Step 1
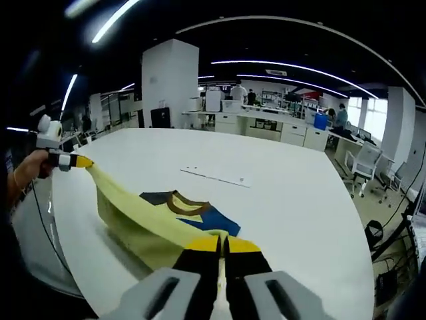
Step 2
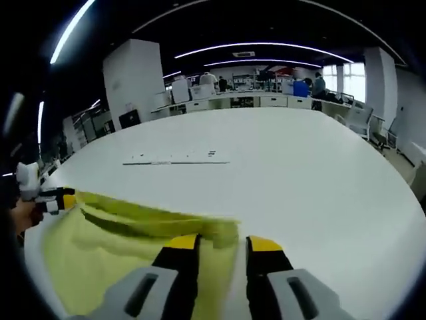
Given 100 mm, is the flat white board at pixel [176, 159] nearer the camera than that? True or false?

false

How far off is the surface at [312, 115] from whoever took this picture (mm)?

around 534 mm

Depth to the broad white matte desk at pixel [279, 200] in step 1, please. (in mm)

around 408 mm

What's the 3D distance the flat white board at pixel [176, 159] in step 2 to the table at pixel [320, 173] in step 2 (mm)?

around 272 mm

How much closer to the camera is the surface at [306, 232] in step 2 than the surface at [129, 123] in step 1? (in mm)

4162 mm

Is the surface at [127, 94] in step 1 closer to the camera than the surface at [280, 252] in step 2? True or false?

false

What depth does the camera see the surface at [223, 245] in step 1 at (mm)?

around 107 mm

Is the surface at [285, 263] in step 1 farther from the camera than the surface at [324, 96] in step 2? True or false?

false

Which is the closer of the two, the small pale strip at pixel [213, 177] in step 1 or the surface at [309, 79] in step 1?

the small pale strip at pixel [213, 177] in step 1

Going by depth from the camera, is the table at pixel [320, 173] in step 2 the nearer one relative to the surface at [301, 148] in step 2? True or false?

true

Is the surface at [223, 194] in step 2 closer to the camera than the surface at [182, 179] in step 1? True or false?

true

